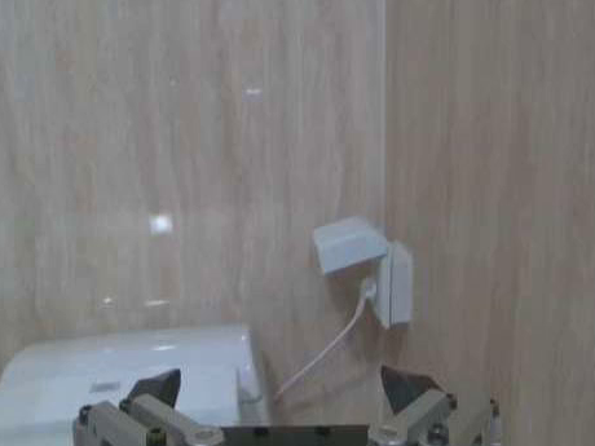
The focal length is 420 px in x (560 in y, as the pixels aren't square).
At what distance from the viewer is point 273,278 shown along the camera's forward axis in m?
0.79

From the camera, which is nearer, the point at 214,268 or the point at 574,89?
the point at 574,89

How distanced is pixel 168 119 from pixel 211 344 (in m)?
0.31

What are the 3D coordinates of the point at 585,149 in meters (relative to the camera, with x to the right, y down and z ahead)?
(0.212, -0.040, 0.329)

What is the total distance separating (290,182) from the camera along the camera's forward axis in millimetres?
777

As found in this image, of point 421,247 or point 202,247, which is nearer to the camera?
point 421,247

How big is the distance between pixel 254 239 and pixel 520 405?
0.49 m

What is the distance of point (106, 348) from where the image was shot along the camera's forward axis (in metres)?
0.65

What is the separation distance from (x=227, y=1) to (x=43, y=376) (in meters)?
0.54

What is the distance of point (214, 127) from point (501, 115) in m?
0.48

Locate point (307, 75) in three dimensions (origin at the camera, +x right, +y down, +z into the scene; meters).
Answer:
(0.015, -0.195, 0.759)

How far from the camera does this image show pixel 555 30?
1.178ft

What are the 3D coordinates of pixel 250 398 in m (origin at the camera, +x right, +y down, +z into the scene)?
(-0.070, 0.194, 0.605)

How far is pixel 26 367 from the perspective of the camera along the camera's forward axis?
2.028ft

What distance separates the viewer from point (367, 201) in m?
0.79

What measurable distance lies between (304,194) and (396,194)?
0.16 m

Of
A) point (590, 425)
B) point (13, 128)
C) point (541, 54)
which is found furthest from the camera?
point (13, 128)

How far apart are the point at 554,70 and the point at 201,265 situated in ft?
1.93

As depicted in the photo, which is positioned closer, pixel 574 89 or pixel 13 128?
pixel 574 89

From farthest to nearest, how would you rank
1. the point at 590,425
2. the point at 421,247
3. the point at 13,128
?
the point at 13,128, the point at 421,247, the point at 590,425

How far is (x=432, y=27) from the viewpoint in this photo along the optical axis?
1.894ft

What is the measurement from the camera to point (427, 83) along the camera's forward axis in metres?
0.60

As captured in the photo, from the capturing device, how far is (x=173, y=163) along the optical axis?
0.75 metres
